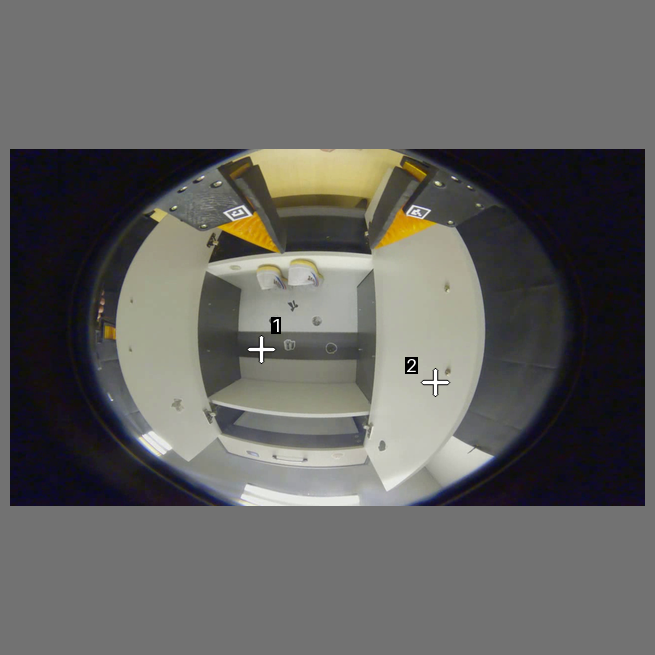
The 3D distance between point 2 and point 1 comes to 59.9 cm.
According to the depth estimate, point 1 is 59.9 cm from the camera.
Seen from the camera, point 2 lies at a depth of 15.2 cm.
